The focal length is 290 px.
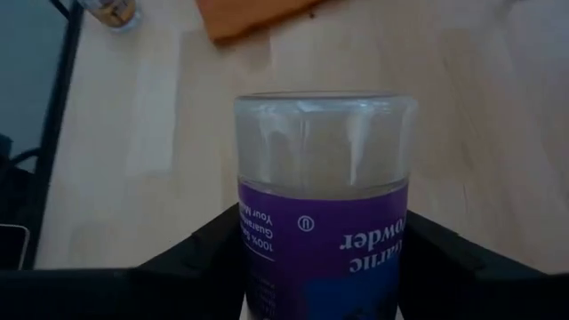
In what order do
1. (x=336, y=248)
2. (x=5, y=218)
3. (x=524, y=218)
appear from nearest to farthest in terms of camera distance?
(x=336, y=248) → (x=524, y=218) → (x=5, y=218)

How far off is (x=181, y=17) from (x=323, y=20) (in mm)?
140

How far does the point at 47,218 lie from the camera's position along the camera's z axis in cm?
24.1

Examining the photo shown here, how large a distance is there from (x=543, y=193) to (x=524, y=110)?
0.056 meters

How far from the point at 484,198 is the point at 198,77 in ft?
0.777

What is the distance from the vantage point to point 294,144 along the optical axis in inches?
2.41

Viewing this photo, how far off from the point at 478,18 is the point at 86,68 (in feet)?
1.162

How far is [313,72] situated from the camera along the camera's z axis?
232 mm

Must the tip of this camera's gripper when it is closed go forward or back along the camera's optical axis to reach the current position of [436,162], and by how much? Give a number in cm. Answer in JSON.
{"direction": "forward", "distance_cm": 8.4}

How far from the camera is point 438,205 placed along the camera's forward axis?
184 mm

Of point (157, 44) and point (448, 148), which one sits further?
point (157, 44)

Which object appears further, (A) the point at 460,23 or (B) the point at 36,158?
(B) the point at 36,158

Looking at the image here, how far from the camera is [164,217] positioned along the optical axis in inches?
8.65

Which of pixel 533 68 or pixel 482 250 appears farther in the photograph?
pixel 533 68

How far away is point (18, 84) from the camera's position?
0.297 m

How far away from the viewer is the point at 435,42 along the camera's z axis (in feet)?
0.719

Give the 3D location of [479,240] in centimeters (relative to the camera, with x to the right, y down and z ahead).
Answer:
(11.7, 4.8, 17.4)

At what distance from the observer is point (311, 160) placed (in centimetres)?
6.1

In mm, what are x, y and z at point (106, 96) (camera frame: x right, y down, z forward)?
(-171, -62, 269)

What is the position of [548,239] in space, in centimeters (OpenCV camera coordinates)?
(15.3, 4.6, 16.8)

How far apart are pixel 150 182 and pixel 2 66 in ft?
0.794

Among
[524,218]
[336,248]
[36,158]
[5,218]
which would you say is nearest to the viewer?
[336,248]

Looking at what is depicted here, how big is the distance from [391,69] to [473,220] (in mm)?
120

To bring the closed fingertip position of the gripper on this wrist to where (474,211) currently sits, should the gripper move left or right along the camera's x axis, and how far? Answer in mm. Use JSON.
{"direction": "right", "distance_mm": 107}

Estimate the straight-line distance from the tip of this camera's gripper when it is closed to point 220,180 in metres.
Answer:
0.126

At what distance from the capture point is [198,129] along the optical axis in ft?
0.779

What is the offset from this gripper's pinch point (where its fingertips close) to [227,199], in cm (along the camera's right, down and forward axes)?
(-5.5, 1.0, 10.5)
